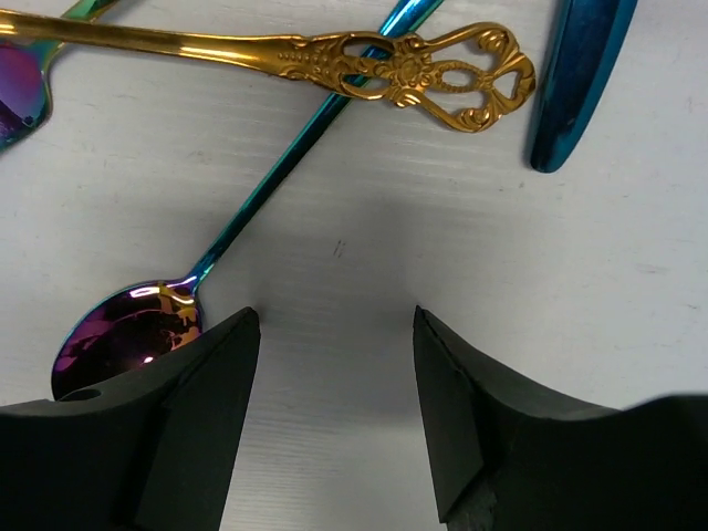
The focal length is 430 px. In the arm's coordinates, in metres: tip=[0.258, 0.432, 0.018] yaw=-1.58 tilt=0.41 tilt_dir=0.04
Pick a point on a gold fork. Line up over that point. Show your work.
Gold fork: at (318, 60)
Spot straight below the gripper: (336, 318)
Offset right in the image ≈ -0.003 m
Offset up in the image ≈ 0.081 m
Image right, in the arm's axes = (cos(yaw), sin(yaw)) = (cos(-1.58), sin(-1.58)) = (-0.009, -1.000)
Image up, in the arm's axes = (-sin(yaw), cos(yaw)) = (1.000, -0.009)
Move = offset right * image right + offset up * image up = -0.003 * (-0.009, -1.000) + 0.081 * (1.000, -0.009) = (0.081, 0.002) m
Target = tip + move = (0.258, 0.432) + (0.081, 0.002) = (0.339, 0.434) m
Distance to move = sqrt(0.081^2 + 0.002^2) = 0.081 m
Lined up already (within 0.02 m)? 0.081 >= 0.02, so no
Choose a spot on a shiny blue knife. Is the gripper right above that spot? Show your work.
Shiny blue knife: at (593, 27)
Spot straight below the gripper: (336, 318)
Offset right in the image ≈ 0.063 m
Offset up in the image ≈ 0.089 m
Image right, in the arm's axes = (cos(yaw), sin(yaw)) = (cos(-1.58), sin(-1.58)) = (-0.009, -1.000)
Image up, in the arm's axes = (-sin(yaw), cos(yaw)) = (1.000, -0.009)
Move = offset right * image right + offset up * image up = 0.063 * (-0.009, -1.000) + 0.089 * (1.000, -0.009) = (0.088, -0.064) m
Target = tip + move = (0.258, 0.432) + (0.088, -0.064) = (0.346, 0.368) m
Distance to move = sqrt(0.088^2 + (-0.064)^2) = 0.109 m
Lined up (within 0.02 m)? 0.109 >= 0.02, so no
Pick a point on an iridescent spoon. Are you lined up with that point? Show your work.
Iridescent spoon: at (151, 318)
Spot straight below the gripper: (336, 318)
Offset right in the image ≈ -0.059 m
Offset up in the image ≈ 0.005 m
Image right, in the arm's axes = (cos(yaw), sin(yaw)) = (cos(-1.58), sin(-1.58)) = (-0.009, -1.000)
Image up, in the arm's axes = (-sin(yaw), cos(yaw)) = (1.000, -0.009)
Move = offset right * image right + offset up * image up = -0.059 * (-0.009, -1.000) + 0.005 * (1.000, -0.009) = (0.006, 0.059) m
Target = tip + move = (0.258, 0.432) + (0.006, 0.059) = (0.264, 0.491) m
Distance to move = sqrt(0.006^2 + 0.059^2) = 0.059 m
Lined up (within 0.02 m)? 0.059 >= 0.02, so no
